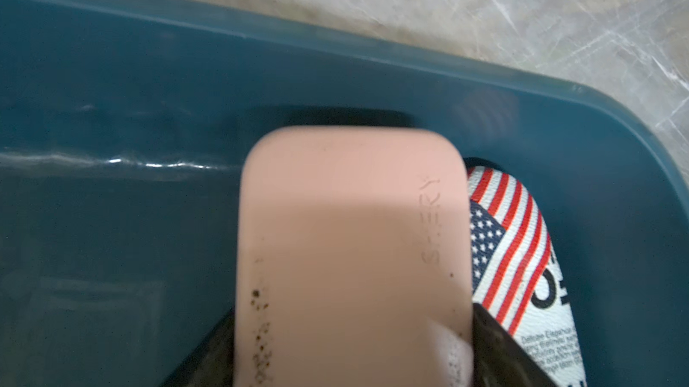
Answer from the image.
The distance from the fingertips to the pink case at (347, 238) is 4 centimetres.
